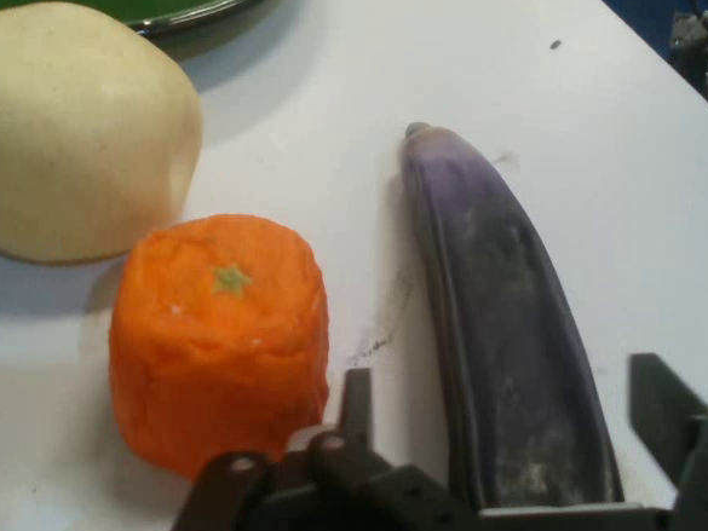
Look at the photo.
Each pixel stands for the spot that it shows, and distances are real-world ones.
spatial distance point (219, 367) to point (685, 373) ... 6.1 inches.
nearest pick (point (685, 373), point (40, 483)) ... Point (40, 483).
closer one (point (219, 367), point (623, 238)) ... Point (219, 367).
real distance point (623, 238) to point (40, 483) ... 8.1 inches.
distance between point (666, 266) and point (481, 347) ... 4.0 inches.
point (507, 91) depth (from camera) ... 12.5 inches.
